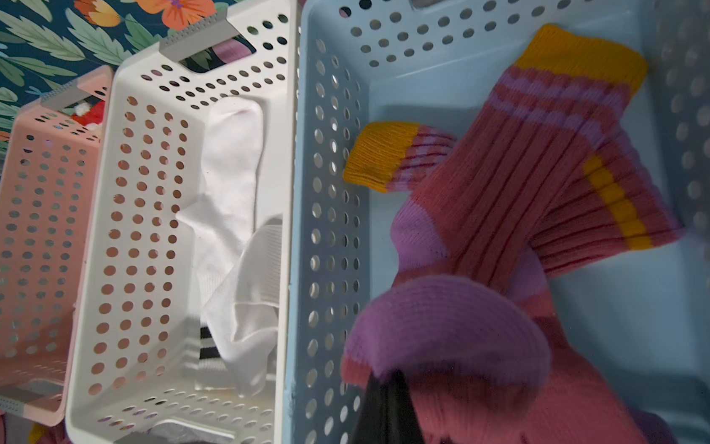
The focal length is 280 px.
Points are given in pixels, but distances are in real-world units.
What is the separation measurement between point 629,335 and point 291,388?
0.193 meters

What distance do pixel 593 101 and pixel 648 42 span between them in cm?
5.4

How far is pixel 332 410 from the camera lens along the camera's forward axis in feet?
0.581

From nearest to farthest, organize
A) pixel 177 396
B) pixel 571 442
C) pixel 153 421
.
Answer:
pixel 571 442 < pixel 153 421 < pixel 177 396

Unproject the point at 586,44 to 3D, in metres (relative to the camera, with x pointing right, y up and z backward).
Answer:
(0.148, 0.106, -0.169)

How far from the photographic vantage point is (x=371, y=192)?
239 mm

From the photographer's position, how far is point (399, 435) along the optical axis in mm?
64

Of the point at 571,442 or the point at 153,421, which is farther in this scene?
the point at 153,421

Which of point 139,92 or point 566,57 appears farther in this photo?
point 139,92

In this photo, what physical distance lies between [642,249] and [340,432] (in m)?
0.211

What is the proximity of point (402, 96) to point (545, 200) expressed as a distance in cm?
13.7

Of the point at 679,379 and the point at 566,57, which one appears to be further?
the point at 566,57

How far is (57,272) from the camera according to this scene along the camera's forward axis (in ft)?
1.285

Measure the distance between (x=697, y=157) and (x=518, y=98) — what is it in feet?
0.304

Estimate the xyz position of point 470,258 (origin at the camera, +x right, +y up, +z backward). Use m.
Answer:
(0.067, -0.019, -0.158)

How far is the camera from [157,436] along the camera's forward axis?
0.213 meters

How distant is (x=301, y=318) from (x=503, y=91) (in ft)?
0.603

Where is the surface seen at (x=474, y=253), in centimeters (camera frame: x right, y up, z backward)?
(7.0, -1.7, -15.9)

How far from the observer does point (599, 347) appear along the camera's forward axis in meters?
0.155

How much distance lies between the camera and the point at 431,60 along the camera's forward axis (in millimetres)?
221

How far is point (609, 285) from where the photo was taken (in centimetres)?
15.7

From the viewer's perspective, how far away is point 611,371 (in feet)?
0.496

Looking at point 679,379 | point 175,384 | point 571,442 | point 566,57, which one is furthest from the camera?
point 175,384
